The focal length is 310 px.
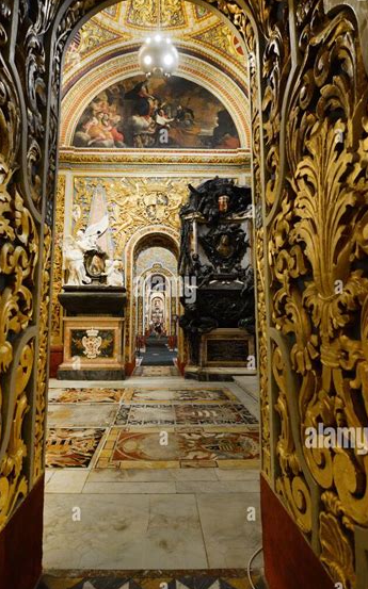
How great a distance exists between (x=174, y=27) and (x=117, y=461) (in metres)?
10.8

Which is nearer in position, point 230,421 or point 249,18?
point 249,18

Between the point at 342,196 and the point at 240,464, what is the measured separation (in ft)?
7.72

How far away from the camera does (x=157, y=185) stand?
892 centimetres

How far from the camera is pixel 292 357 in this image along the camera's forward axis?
1.16 m

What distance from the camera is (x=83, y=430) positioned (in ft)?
10.9

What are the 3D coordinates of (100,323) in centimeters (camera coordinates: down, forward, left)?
(69, 716, 196)

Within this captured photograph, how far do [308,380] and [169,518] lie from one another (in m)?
1.36

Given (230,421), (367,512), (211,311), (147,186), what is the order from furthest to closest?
(147,186)
(211,311)
(230,421)
(367,512)

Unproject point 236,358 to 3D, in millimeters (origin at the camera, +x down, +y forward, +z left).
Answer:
(1533, 7384, -1202)

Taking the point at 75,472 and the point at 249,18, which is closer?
the point at 249,18

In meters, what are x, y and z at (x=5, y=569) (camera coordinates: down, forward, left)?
(0.96, 0.99, 0.62)

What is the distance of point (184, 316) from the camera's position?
763cm

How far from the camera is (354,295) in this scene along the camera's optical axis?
80 centimetres

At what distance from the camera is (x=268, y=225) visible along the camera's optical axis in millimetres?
1454

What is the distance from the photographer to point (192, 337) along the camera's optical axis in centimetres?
753

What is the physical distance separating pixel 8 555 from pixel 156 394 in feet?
14.7

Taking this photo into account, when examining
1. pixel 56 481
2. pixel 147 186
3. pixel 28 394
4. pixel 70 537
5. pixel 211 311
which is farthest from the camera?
pixel 147 186

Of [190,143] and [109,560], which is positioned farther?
[190,143]

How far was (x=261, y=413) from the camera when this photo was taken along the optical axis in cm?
152

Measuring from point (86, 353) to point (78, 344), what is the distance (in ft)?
0.92

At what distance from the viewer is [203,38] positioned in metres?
9.14

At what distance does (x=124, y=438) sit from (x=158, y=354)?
12.2m
